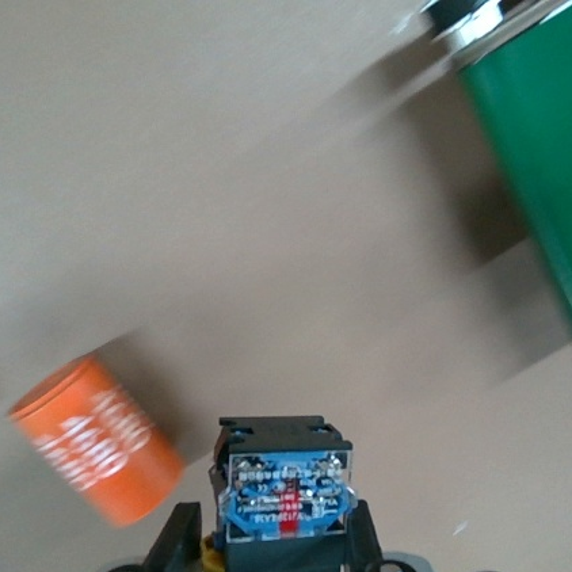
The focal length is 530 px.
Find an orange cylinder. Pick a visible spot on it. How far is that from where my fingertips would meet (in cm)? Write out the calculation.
Where the fingertips would meet: at (272, 529), depth ≈ 16.4 cm
Orange cylinder: at (79, 416), depth ≈ 24.4 cm
Forward = object depth − fingertip depth = 24.4 − 16.4 = 8.0 cm
Right of the fingertips ≈ -9.5 cm
Down from the fingertips ≈ -2.2 cm
Straight-line distance = √(forward² + right² + down²) = √(8.0² + (-9.5)² + (-2.2)²) = 12.6 cm
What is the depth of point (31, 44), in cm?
22.8
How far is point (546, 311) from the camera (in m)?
0.301
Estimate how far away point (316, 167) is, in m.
0.260
